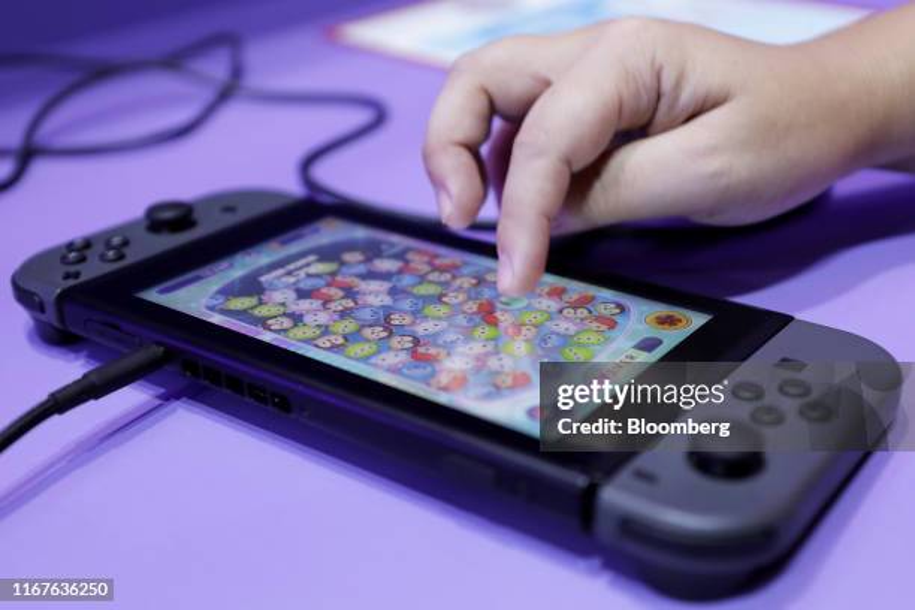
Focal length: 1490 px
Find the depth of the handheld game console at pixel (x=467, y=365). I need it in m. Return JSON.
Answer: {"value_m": 0.347}
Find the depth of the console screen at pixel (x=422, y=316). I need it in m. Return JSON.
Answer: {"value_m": 0.371}
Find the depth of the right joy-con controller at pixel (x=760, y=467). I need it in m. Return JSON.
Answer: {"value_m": 0.303}
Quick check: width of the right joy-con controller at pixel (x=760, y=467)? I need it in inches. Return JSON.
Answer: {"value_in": 1.2}
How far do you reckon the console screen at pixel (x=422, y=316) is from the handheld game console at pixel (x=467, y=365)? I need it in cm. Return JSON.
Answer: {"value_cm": 2.9}
